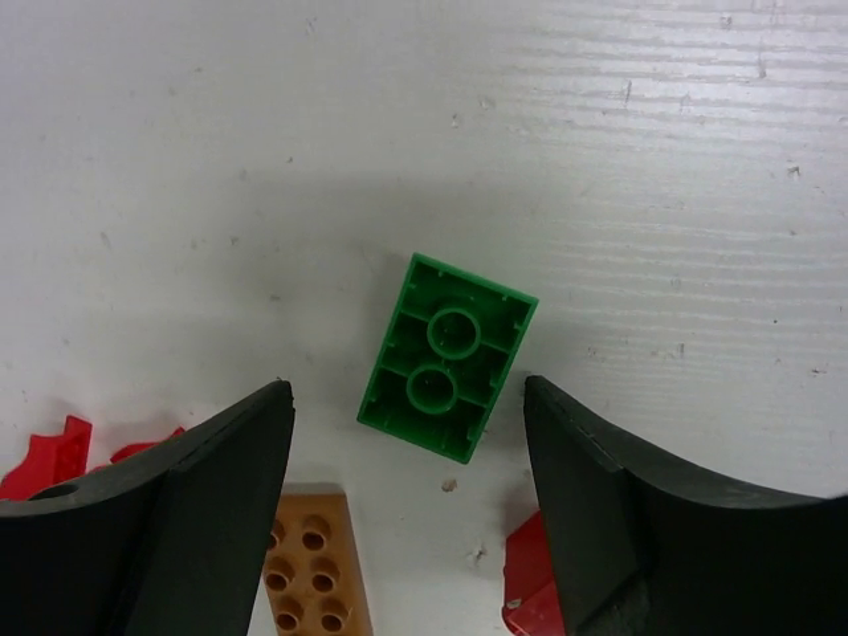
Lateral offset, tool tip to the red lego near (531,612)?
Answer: Roughly 3.2 cm to the right for the red lego near (531,612).
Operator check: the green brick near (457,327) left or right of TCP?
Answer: Going by the photo, right.
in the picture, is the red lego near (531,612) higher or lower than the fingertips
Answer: In the picture, the red lego near (531,612) appears lower than the fingertips.
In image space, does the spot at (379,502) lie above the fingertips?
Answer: No.
